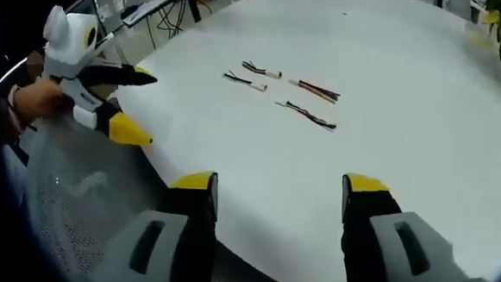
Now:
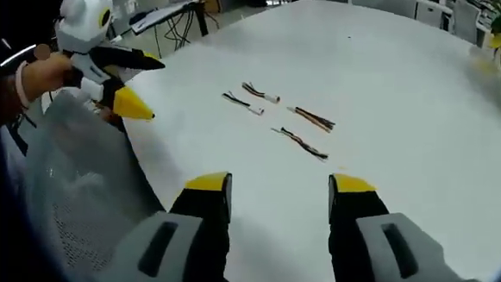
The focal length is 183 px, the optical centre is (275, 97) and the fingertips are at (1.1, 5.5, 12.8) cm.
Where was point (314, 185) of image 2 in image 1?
[321, 157]
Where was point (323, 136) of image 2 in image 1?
[329, 107]
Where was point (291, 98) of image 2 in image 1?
[292, 73]
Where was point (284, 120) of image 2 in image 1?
[289, 94]
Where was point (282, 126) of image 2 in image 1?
[287, 100]
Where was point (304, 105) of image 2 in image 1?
[306, 78]
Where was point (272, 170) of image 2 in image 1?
[281, 144]
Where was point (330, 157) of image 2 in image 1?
[338, 126]
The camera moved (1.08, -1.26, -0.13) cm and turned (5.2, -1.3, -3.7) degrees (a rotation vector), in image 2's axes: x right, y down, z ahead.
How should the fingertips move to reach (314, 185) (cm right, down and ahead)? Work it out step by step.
In image 1: (321, 157)
Lens distortion: too large to triangulate
Estimated depth ≈ 19.2 cm
Right of the camera ≈ 4.5 cm
Down from the camera ≈ 10.3 cm
From the fingertips = (right, down, depth) − fingertips = (4.5, 10.3, 19.2) − (1.1, 5.5, 12.8) = (3.4, 4.8, 6.4) cm
Would closing now pinch that exact spot? no
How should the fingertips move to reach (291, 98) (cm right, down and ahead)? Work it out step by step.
In image 1: (292, 73)
Lens distortion: small
Corrected for the turn = (292, 73) rotated by (-5.2, 1.3, 3.7) degrees = (297, 91)
Disparity in y = 91 − 98 = -7 px, too small to triangulate
Estimated depth ≈ 31.8 cm
Right of the camera ≈ 2.6 cm
Down from the camera ≈ 0.2 cm
From the fingertips = (right, down, depth) − fingertips = (2.6, 0.2, 31.8) − (1.1, 5.5, 12.8) = (1.5, -5.3, 19.0) cm
Would closing now pinch that exact spot? no
